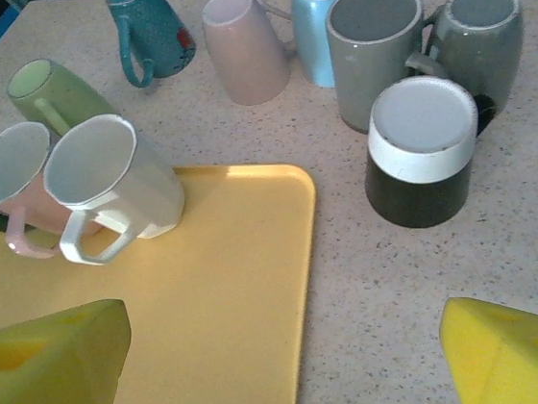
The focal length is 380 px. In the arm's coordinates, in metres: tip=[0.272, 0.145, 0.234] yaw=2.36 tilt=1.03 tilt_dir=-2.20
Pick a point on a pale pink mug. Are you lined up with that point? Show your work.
Pale pink mug: at (12, 184)
Going straight down, the gripper lands at: (358, 378)
Offset right in the image ≈ -0.279 m
Offset up in the image ≈ 0.154 m
Image right, in the arm's axes = (cos(yaw), sin(yaw)) = (cos(2.36), sin(2.36)) = (-0.710, 0.704)
Image up, in the arm's axes = (-sin(yaw), cos(yaw)) = (-0.704, -0.710)
Move = offset right × image right + offset up × image up = -0.279 × (-0.710, 0.704) + 0.154 × (-0.704, -0.710) = (0.090, -0.306) m
Goal = tip + move = (0.272, 0.145) + (0.090, -0.306) = (0.362, -0.161) m
Distance to move = √(0.090² + (-0.306)²) = 0.319 m
Lined up (within 0.02 m)? 0.319 ≥ 0.02, so no
